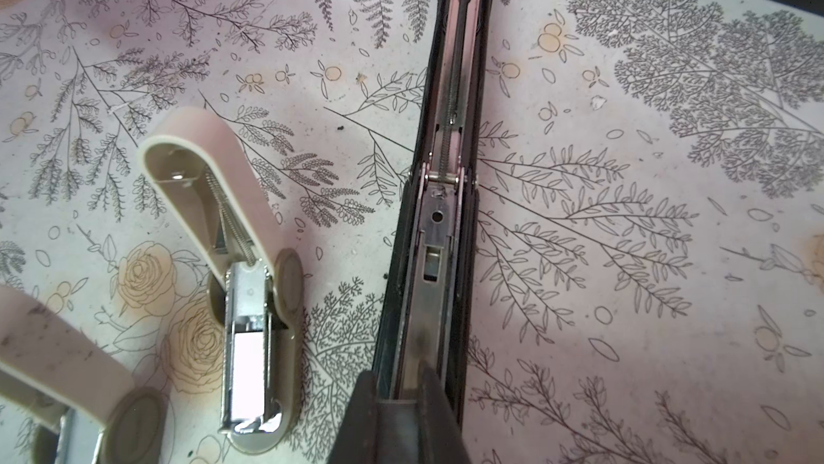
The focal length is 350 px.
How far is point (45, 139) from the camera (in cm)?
18.6
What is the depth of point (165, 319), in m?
0.150
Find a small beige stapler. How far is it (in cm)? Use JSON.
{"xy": [193, 158], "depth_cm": 9.8}
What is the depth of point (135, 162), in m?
0.176
